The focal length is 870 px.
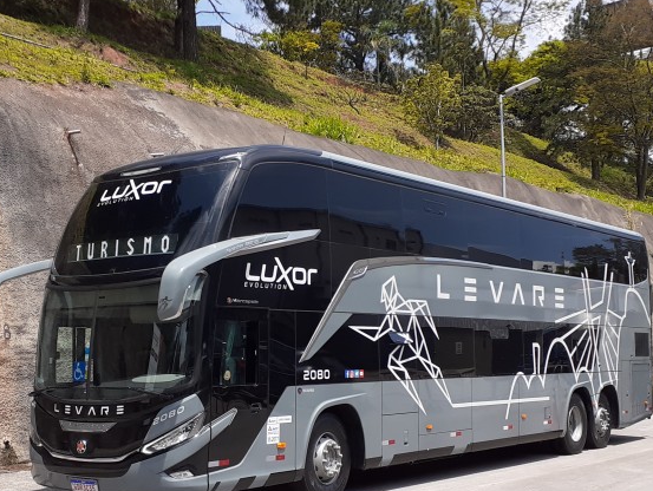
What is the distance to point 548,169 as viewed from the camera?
2153 inches

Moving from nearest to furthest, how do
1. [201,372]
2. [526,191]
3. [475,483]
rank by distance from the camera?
[201,372] < [475,483] < [526,191]

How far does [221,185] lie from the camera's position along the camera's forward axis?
9.85 metres

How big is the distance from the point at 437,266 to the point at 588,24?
220ft

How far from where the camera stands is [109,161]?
56.3 feet

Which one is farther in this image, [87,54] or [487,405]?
[87,54]

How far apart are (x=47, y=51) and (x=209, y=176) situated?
15.5 meters

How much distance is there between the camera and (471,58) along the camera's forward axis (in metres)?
66.6

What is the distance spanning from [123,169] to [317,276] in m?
2.77

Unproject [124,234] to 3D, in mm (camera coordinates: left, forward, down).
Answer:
(2316, 9915, -129)

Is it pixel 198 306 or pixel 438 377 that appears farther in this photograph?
pixel 438 377

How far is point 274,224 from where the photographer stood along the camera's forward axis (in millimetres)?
10330

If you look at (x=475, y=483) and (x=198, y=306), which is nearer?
(x=198, y=306)

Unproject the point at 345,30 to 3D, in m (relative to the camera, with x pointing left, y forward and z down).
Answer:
(-1.53, 70.85, -17.49)

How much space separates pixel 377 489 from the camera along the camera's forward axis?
12293 mm

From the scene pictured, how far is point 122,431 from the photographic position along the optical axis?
9.13 metres

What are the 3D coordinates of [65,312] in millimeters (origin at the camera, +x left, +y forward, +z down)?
(3024, 9986, 773)

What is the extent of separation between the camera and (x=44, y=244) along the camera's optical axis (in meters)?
15.1

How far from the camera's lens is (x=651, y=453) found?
51.7 ft

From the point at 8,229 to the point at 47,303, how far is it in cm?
491

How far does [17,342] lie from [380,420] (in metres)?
6.30

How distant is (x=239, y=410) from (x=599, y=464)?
7.58 m

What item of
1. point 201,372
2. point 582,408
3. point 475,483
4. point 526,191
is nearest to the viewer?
point 201,372
